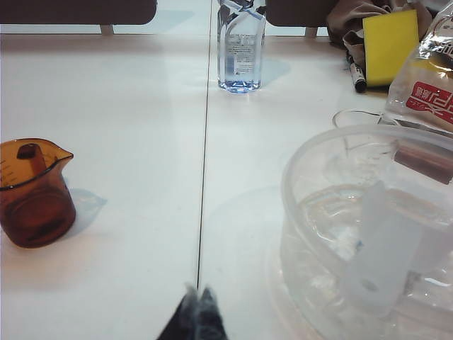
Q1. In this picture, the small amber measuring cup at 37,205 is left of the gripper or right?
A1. left

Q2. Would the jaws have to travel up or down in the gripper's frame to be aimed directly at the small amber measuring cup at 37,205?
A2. down

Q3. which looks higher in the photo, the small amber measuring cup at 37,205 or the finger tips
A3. the small amber measuring cup at 37,205

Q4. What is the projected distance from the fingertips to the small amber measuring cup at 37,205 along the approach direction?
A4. ~4.4 inches

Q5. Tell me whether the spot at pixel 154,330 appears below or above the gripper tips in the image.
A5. below

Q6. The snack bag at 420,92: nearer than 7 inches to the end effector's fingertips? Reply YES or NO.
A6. NO

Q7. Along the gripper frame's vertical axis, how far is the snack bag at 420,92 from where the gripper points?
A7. down: 1.1 inches

